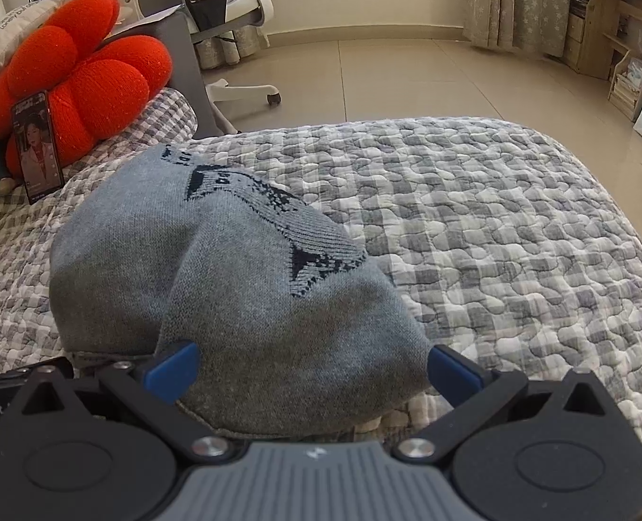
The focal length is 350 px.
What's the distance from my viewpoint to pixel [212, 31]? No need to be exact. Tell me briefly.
It's about 0.8 m away.
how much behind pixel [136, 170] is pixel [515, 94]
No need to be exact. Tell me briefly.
by 1.0 m
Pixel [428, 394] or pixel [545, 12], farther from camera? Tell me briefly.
The farther one is pixel [545, 12].
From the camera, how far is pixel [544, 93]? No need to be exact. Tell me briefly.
1.3 m, roughly.
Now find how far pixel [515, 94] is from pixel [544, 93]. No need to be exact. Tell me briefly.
~0.2 m
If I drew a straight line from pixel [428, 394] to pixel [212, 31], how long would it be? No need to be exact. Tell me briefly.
My estimate is 1.1 m.
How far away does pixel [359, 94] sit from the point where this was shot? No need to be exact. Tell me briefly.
Close to 1.3 m.
